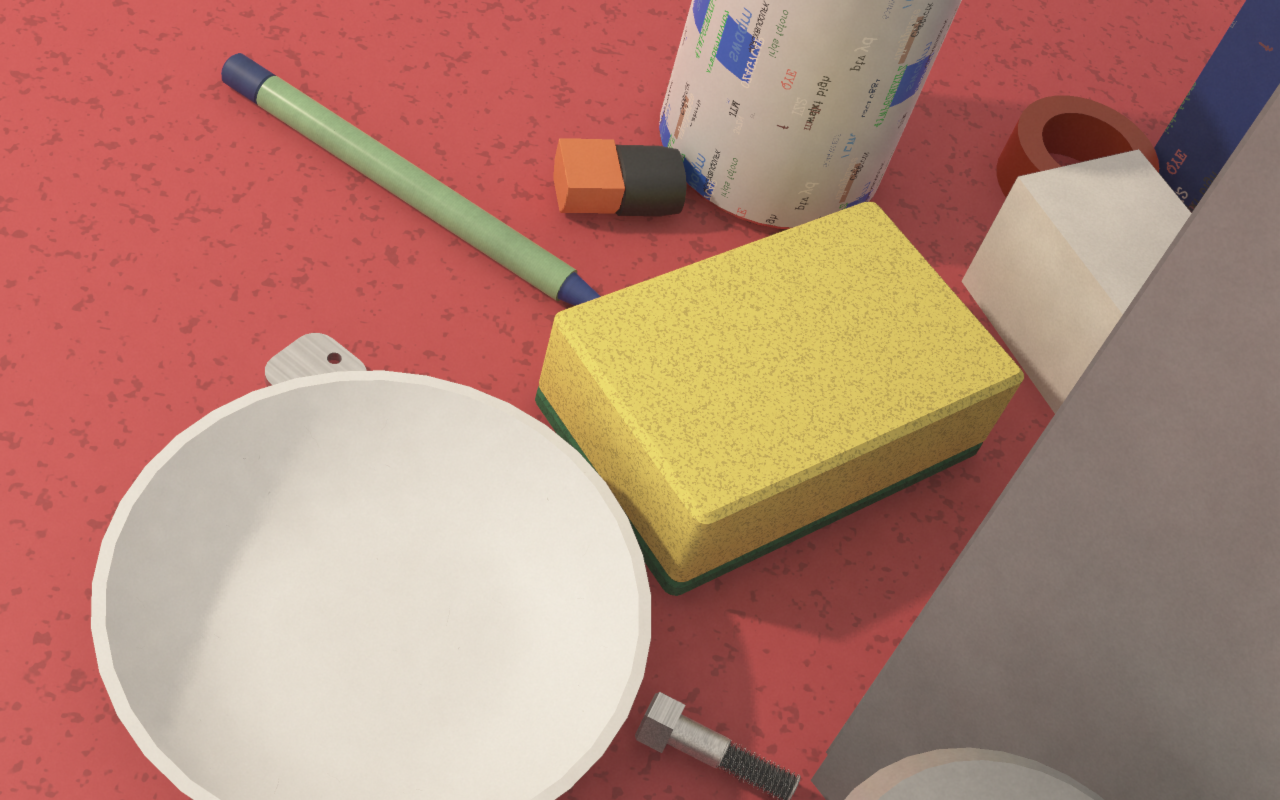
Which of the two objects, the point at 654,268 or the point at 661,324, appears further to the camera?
the point at 654,268

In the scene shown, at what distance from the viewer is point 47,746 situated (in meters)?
0.356

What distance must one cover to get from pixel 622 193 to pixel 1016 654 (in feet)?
0.712

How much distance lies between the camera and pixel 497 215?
1.570 ft

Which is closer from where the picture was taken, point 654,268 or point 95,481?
point 95,481

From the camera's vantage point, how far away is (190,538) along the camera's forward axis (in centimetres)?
37.9

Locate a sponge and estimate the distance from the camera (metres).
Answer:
(772, 390), 0.409 metres

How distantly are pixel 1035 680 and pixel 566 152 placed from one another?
0.237 meters

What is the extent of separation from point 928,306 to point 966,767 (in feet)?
0.658

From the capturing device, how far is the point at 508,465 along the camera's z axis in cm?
40.4

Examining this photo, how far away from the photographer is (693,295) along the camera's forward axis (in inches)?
16.68

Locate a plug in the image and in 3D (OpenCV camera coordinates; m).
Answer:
(618,178), at (-0.006, -0.066, 0.475)

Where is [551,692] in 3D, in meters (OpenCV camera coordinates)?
(-0.021, 0.069, 0.377)

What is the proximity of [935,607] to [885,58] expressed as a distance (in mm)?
183

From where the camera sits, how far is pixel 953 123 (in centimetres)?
54.6

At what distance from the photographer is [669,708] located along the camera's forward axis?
378 mm

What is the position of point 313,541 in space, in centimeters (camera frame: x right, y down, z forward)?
(-8.1, 3.5, 39.5)

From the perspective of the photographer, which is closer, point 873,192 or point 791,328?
point 791,328

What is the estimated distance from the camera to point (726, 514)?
385 millimetres
